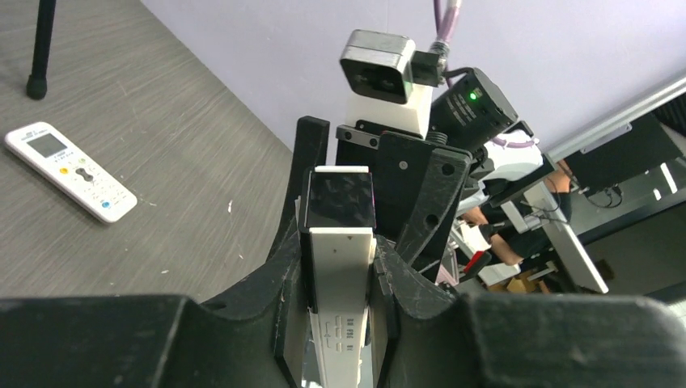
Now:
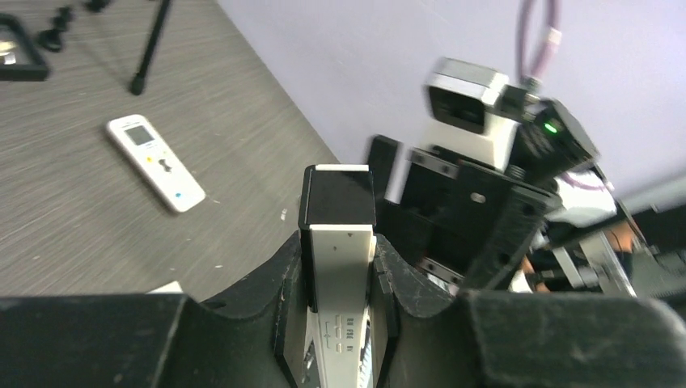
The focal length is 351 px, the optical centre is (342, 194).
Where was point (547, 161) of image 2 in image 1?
[472, 128]
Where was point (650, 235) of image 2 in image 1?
[581, 176]
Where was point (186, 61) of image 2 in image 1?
[94, 54]
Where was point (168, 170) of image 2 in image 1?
[90, 179]
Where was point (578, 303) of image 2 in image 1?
on the gripper
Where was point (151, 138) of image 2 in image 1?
[63, 146]
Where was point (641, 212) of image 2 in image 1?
[571, 155]
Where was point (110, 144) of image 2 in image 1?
[13, 159]
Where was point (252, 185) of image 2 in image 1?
[191, 181]
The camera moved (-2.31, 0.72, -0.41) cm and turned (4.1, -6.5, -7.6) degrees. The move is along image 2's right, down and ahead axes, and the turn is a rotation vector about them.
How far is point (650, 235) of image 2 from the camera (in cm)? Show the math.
Match in image 1: (581, 176)
Lens distortion: small
Without the rotation = (581, 176) rotated by (-4.1, 6.5, 7.6) degrees = (644, 238)
Parallax in x = 644 - 650 = -6 px, too small to triangulate
Depth by eye ~ 85.6 cm
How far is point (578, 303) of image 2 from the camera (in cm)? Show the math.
Match in image 1: it moves with the camera, so can't triangulate
Depth by eye ~ 3.4 cm
